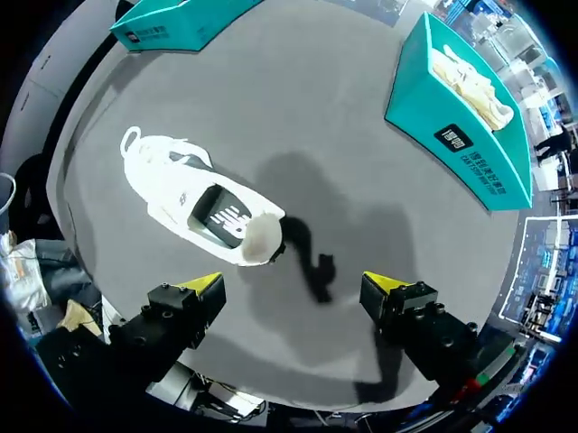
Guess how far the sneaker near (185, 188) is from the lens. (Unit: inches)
about 7 inches
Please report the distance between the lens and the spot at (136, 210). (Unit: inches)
about 10 inches
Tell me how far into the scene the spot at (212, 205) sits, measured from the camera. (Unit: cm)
about 23 centimetres
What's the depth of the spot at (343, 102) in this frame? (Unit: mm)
about 280 millimetres
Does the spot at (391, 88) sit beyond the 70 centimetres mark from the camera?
no
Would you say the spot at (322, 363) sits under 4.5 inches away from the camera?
no
